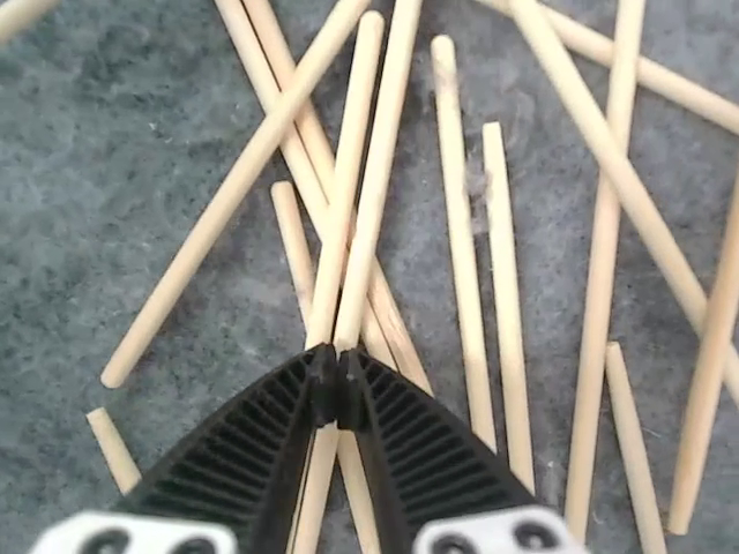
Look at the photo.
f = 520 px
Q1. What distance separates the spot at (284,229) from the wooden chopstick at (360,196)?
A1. Best guess: 2.1 centimeters.

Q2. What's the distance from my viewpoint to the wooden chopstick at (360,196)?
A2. Roughly 13.1 centimeters from the viewpoint.

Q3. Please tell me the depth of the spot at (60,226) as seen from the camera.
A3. 13.3 centimeters from the camera.

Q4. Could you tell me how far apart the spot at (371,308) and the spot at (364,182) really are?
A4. About 3.2 centimeters apart.

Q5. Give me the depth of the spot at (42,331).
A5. Roughly 13.5 centimeters.

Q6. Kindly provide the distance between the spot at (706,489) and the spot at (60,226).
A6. About 18.3 centimeters, straight-line.

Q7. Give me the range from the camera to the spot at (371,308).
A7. Approximately 13.1 centimeters.

